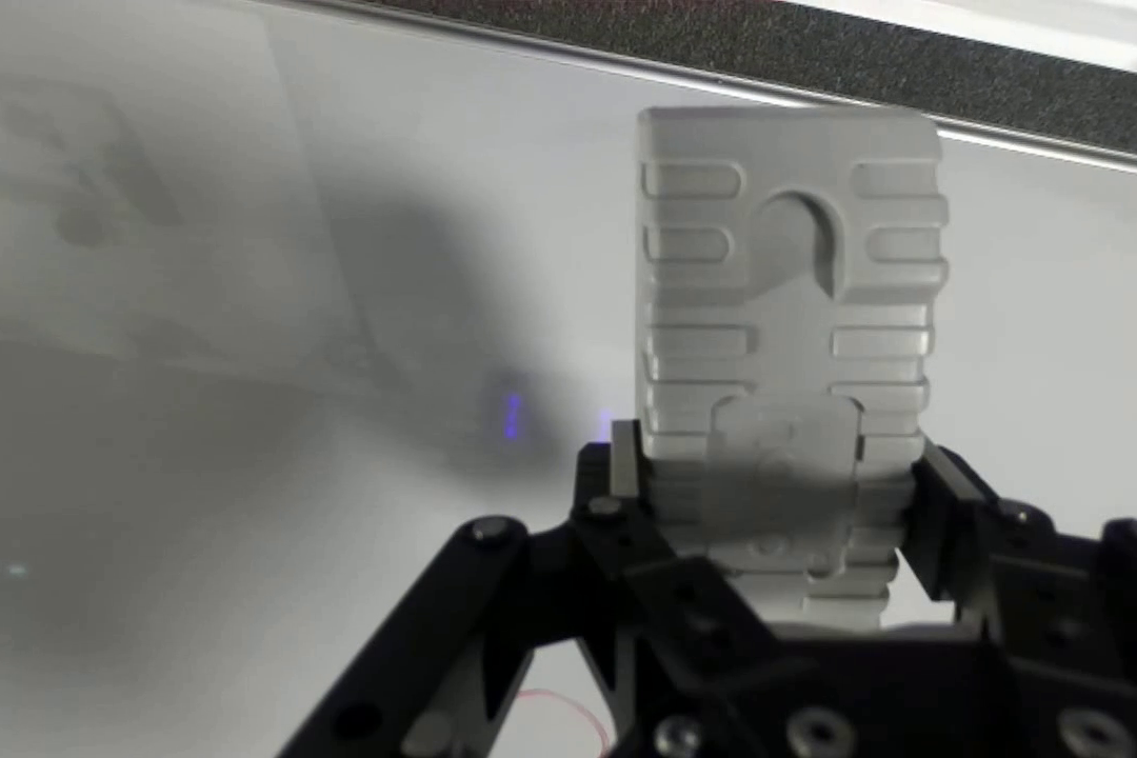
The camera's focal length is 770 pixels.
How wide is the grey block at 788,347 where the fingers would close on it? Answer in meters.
About 0.053 m across.

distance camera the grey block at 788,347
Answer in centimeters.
The camera is 13.9 cm from the grey block at 788,347.

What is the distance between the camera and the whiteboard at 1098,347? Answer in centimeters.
It's roughly 55.8 cm from the lens.

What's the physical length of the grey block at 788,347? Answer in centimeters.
That's around 9.5 cm.

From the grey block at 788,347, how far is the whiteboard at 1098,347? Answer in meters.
About 0.521 m apart.

